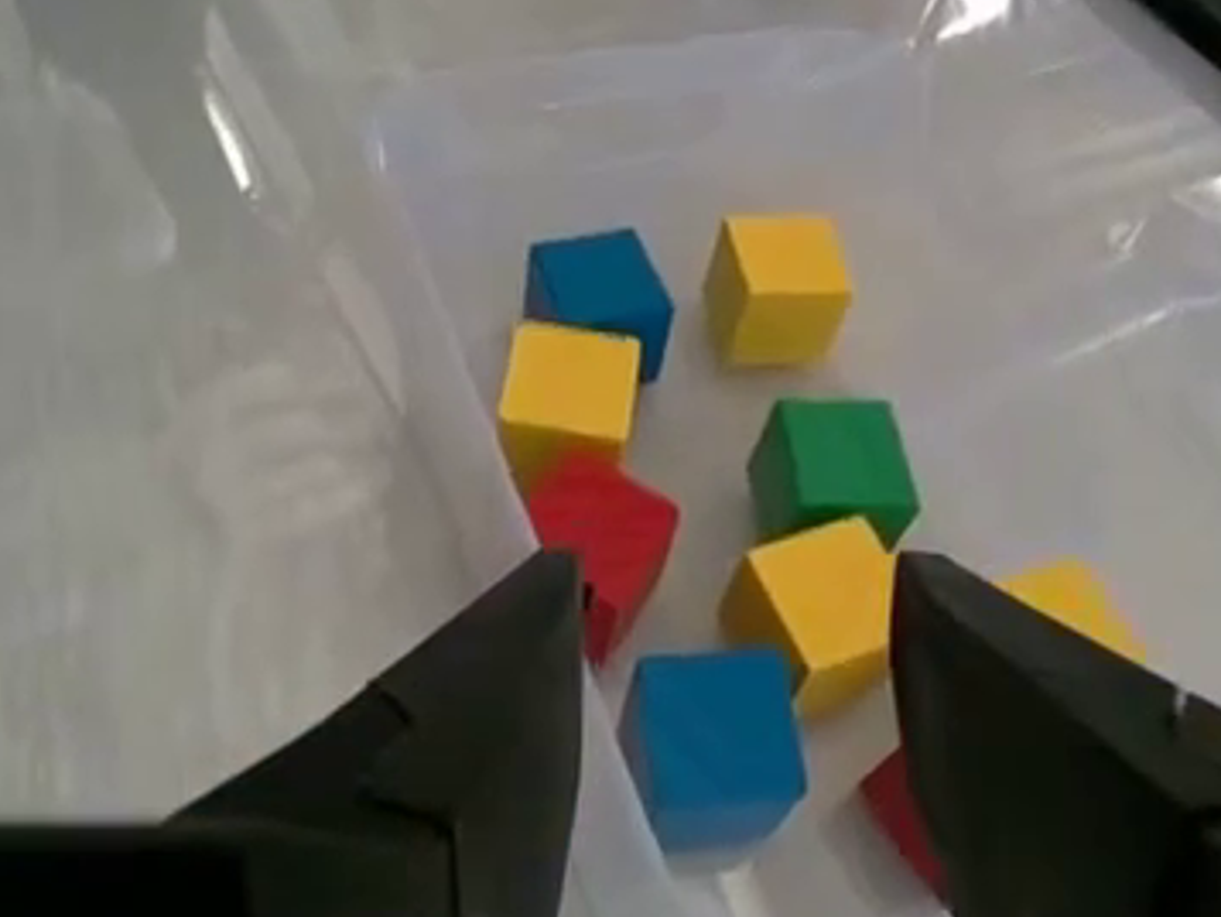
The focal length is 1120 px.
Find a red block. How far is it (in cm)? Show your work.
Position in the image: (607, 518)
Opposite edges: (532, 517), (650, 592)
Apparent size = √((650 − 532)² + (592 − 517)²) = 140 px
True size ≈ 2.9 cm
Distance from the camera = focal length × true size / apparent size = 1120 × 2.9 / 140 = 23.2 cm
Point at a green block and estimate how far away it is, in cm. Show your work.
Position in the image: (825, 467)
Opposite edges: (750, 473), (911, 473)
Apparent size = 911 − 750 = 161 px
True size ≈ 3.9 cm
Distance from the camera = focal length × true size / apparent size = 1120 × 3.9 / 161 = 27.1 cm
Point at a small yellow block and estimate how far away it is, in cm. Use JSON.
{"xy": [805, 603], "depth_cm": 23.1}
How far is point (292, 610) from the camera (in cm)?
25.2
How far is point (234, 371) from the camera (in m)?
0.291
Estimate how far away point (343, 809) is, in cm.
6.1
